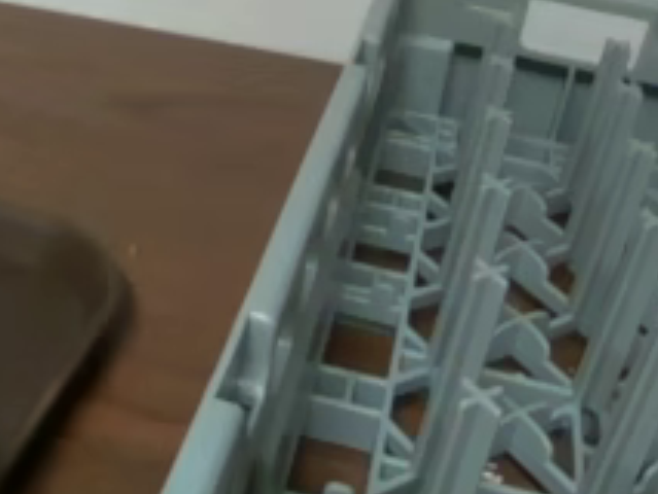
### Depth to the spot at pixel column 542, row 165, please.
50.7cm

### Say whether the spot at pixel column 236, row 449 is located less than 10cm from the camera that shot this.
no

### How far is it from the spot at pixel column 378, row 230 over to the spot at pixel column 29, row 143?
17.0cm

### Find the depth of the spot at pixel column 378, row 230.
43.4cm

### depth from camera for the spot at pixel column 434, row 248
44.3cm

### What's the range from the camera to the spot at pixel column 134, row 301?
38.4cm

